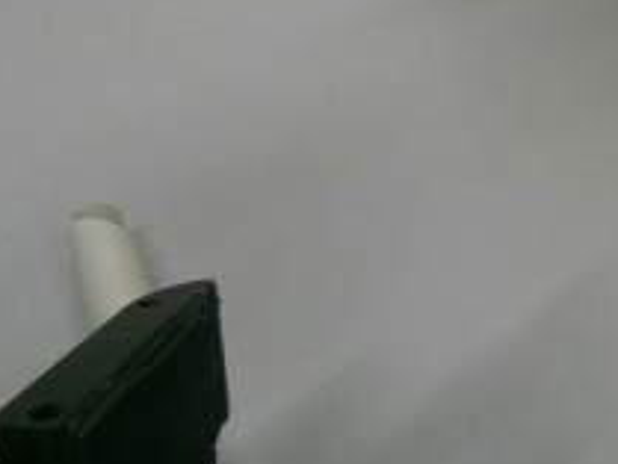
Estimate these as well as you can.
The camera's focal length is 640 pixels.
The distance between the lens and the white pen located at <113, 273> is 0.136 m.
The distance between the lens and the spot at <78, 51> is 0.192 m.
The distance between the lens and the spot at <412, 424> is 0.124 m.
The distance between the lens and the spot at <412, 208> is 0.154 m.
